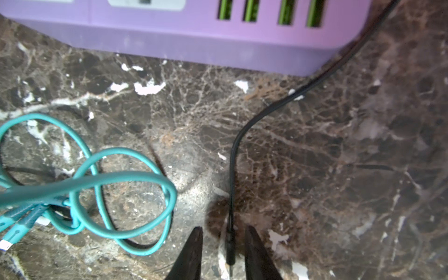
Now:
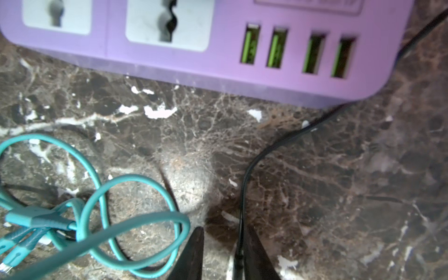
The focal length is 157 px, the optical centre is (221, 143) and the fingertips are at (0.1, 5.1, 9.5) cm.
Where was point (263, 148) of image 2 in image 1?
[250, 119]
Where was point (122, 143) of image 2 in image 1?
[114, 121]
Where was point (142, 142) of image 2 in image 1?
[133, 119]
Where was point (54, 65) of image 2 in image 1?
[49, 47]
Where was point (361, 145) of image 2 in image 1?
[349, 112]
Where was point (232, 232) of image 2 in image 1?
[222, 207]
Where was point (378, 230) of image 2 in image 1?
[369, 200]
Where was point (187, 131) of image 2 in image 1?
[175, 106]
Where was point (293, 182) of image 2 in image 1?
[282, 153]
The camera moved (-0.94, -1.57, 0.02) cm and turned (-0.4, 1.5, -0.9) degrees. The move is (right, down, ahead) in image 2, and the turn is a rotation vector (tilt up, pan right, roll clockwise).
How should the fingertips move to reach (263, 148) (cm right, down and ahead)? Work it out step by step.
Match in image 1: (250, 119)
Lens distortion: small, but non-square pixels can throw off triangulation
Depth ≈ 9.0 cm
Right of the camera = (x - centre x) * depth / focal length = (263 - 221) * 9.0 / 157 = 2.4 cm
Down from the camera = (y - centre y) * depth / focal length = (148 - 143) * 9.0 / 157 = 0.3 cm
Offset = (right, down, depth) - fingertips = (2.4, 0.3, 9.0) - (0.1, 5.1, 9.5) = (2.3, -4.8, -0.5) cm
Between the fingers? no
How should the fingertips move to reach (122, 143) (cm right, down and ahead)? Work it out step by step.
Match in image 1: (114, 121)
Lens distortion: small
With the camera's turn undone = (114, 121) rotated by (0.4, -1.5, 0.9) degrees = (108, 118)
Parallax in y = 118 - 143 = -25 px
Pixels from centre = 118 - 143 = -25 px
Depth = (focal length * move down - pixels from centre * move ahead) / parallax = (157 * (-1.57) - (-25) * 0.02) / (-25) = (-246.49 - (-0.5)) / (-25) = -245.99 / (-25) = 9.8 cm
Right of the camera = (x - centre x) * depth / focal length = (122 - 221) * 9.8 / 157 = -6.2 cm
Down from the camera = (y - centre y) * depth / focal length = (143 - 143) * 9.8 / 157 = 0.0 cm
Offset = (right, down, depth) - fingertips = (-6.2, 0.0, 9.8) - (0.1, 5.1, 9.5) = (-6.3, -5.1, 0.3) cm
Between the fingers? no
